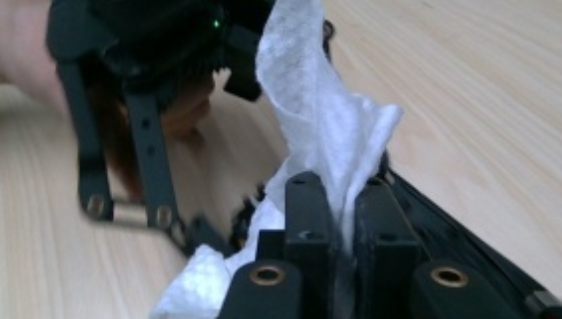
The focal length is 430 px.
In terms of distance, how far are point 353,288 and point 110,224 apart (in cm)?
9.7

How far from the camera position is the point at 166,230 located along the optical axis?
150 mm

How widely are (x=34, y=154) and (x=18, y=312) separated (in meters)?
0.103

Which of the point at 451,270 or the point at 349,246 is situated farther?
the point at 349,246

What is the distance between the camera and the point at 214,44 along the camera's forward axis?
16.9 cm

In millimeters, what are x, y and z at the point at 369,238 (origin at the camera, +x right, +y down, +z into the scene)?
(15, 14, 74)

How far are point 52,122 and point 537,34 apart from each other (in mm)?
319

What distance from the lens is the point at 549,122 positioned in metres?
0.230

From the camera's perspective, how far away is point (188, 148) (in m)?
0.248

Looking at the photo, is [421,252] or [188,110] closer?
[421,252]

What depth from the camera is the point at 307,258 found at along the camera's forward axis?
0.073 meters

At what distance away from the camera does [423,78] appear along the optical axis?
0.266 m

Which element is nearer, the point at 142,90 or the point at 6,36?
the point at 142,90

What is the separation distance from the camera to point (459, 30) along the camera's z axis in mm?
297

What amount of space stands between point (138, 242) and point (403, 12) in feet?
0.799

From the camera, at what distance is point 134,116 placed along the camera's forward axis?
0.503 feet

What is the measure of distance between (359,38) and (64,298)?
23.7 cm

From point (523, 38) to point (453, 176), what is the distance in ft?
0.443

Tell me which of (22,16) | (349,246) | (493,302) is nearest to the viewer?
(493,302)

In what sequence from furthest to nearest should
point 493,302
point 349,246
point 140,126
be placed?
1. point 140,126
2. point 349,246
3. point 493,302

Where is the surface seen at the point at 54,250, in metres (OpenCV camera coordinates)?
(-0.109, 0.044, 0.209)

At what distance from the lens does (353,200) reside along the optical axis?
0.092m

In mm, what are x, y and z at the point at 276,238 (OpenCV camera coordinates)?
(-1, 15, 85)
